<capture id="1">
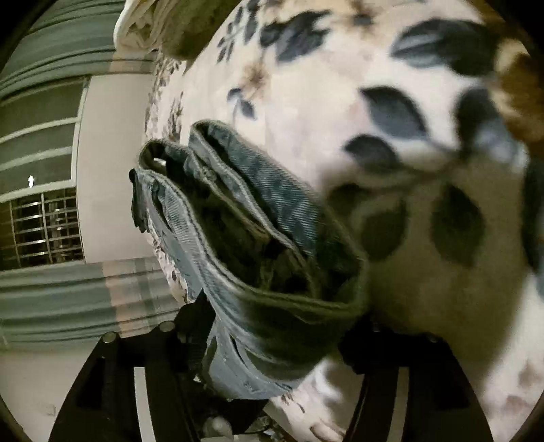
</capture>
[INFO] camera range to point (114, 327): 44.5 inches.
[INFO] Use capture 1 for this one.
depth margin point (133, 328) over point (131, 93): 8.6 inches.
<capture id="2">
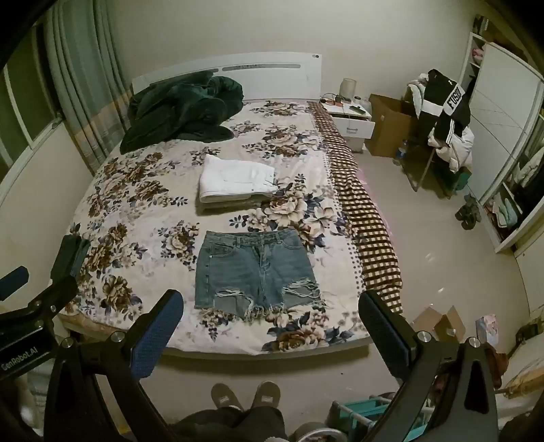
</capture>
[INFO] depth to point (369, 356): 36.5 inches.
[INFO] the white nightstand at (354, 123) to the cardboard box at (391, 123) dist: 16.5 inches.
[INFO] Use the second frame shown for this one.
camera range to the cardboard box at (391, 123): 62.8 inches.
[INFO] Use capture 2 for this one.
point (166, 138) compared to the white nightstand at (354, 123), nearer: Point (166, 138).
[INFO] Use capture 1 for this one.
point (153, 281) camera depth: 51.5 inches.
